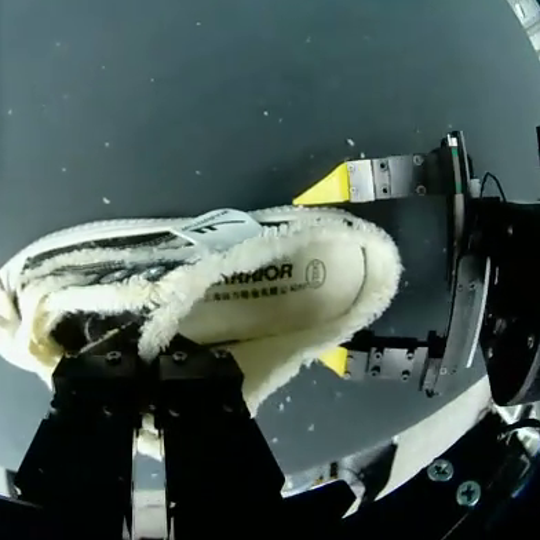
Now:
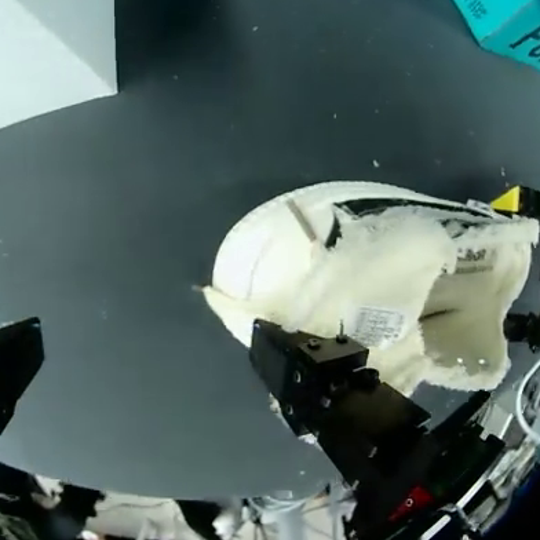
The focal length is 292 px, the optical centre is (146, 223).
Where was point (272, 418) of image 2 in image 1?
hidden
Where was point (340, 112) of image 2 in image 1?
[74, 155]
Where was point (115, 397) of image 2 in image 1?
out of view
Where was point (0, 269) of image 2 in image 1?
out of view
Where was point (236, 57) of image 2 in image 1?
out of view
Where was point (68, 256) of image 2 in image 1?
out of view
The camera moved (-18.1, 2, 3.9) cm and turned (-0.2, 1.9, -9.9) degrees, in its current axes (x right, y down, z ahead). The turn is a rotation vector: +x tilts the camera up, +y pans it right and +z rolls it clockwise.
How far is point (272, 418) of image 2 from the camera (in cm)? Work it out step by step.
Same point in image 1: hidden, so can't triangulate
Estimated depth ≈ 17.3 cm
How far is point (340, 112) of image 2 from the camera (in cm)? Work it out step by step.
Same point in image 1: (74, 155)
Lens distortion: too large to triangulate
Estimated depth ≈ 15.6 cm
